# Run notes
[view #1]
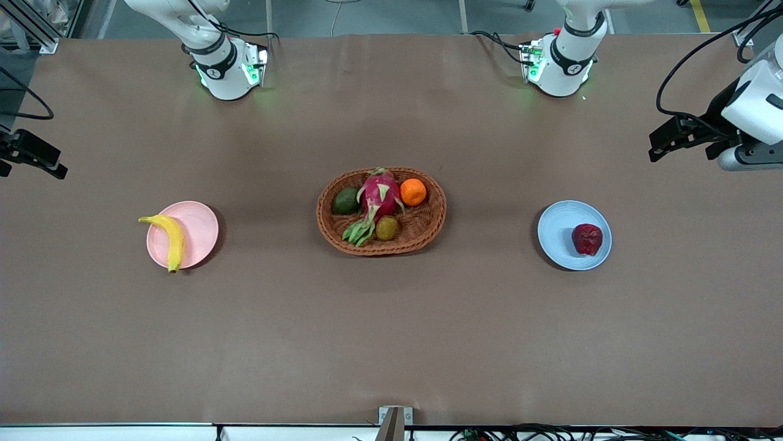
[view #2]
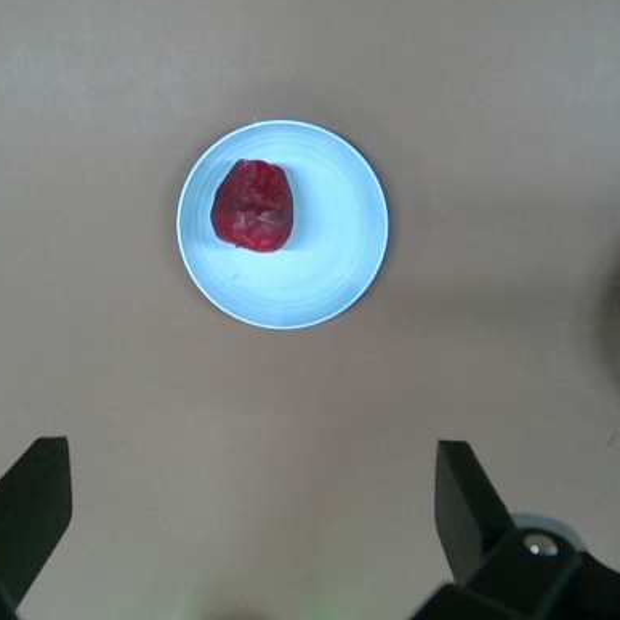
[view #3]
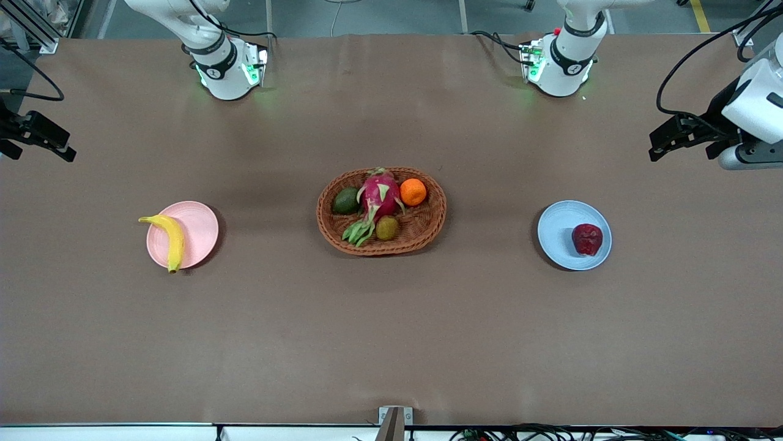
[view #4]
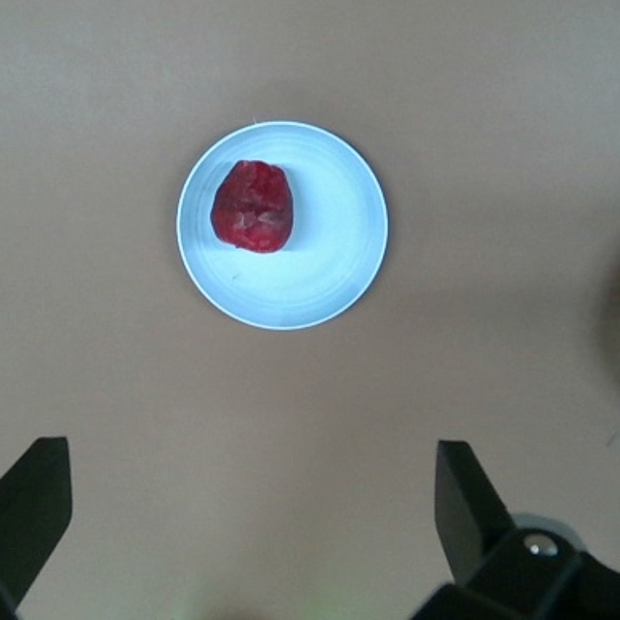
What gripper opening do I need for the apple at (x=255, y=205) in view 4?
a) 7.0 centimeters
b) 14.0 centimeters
a) 7.0 centimeters
